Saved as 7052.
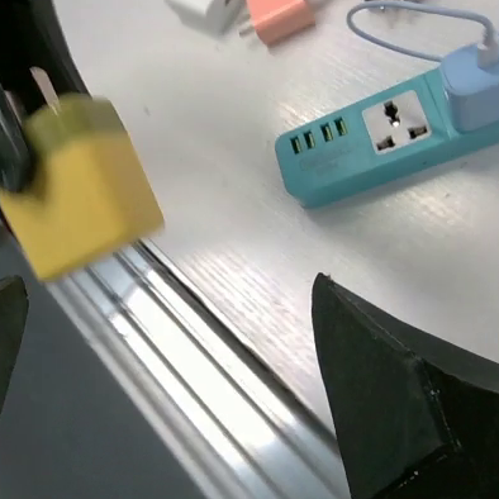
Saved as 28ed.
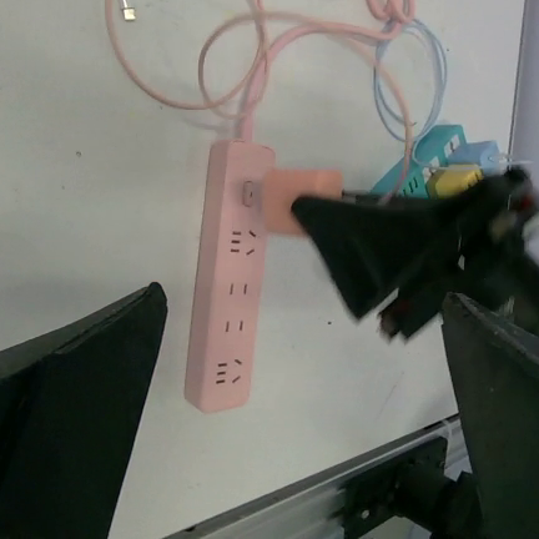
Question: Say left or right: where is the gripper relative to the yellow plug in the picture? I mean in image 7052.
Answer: right

